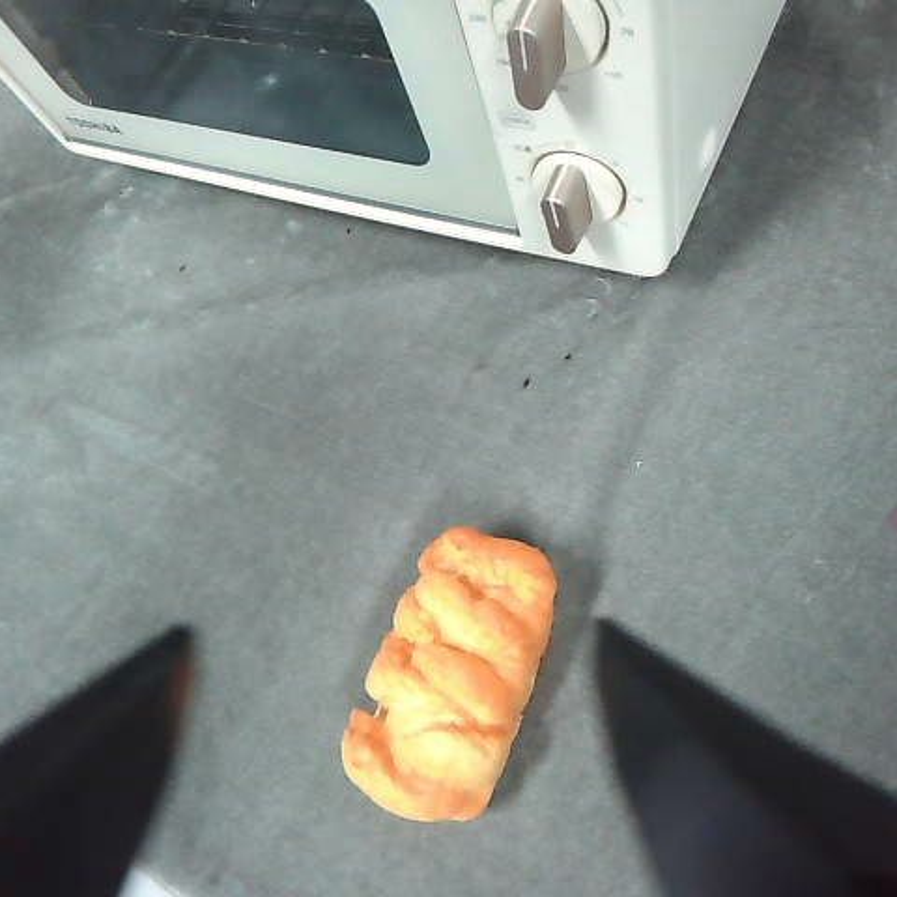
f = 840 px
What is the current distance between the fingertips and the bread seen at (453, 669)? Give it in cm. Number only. 18.2
